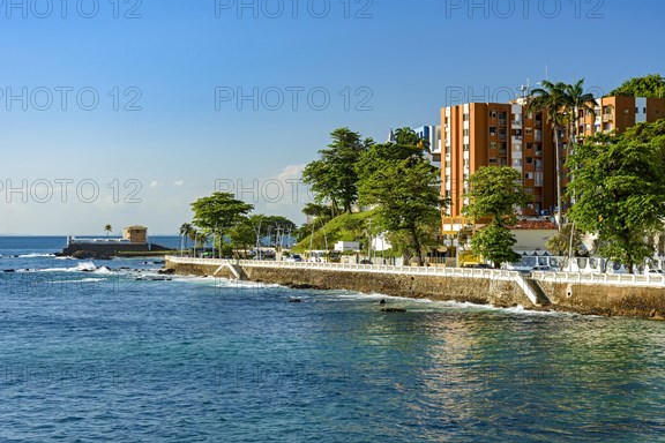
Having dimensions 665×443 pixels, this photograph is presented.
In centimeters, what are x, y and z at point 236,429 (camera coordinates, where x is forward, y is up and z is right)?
(3468, -924, -427)

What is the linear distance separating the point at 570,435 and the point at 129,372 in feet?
90.0

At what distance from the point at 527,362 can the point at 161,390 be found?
21689 mm

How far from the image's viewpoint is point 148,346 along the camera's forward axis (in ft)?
193

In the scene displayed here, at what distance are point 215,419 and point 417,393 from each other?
34.7ft

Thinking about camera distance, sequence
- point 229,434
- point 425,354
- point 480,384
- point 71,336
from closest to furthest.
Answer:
point 229,434
point 480,384
point 425,354
point 71,336

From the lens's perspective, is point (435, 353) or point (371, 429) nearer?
point (371, 429)

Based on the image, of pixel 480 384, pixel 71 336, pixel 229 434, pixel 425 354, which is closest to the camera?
pixel 229 434

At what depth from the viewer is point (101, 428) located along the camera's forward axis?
3539cm

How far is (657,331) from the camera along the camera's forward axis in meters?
58.1

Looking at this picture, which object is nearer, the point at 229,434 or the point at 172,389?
the point at 229,434

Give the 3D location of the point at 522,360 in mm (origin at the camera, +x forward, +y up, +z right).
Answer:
(48276, -8565, 11689)

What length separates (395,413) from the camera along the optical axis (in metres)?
36.6

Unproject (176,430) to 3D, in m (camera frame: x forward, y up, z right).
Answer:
(34.63, -9.28, -6.93)

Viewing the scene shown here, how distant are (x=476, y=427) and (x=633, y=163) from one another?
47483mm

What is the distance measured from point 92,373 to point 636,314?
4400 centimetres

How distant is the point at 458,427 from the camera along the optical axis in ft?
112

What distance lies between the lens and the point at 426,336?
5959 centimetres

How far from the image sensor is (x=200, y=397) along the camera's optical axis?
40.6 meters

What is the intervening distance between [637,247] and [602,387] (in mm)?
35826

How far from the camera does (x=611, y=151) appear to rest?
7316 cm

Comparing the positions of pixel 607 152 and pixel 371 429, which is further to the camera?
pixel 607 152

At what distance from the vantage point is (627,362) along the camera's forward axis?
154 ft
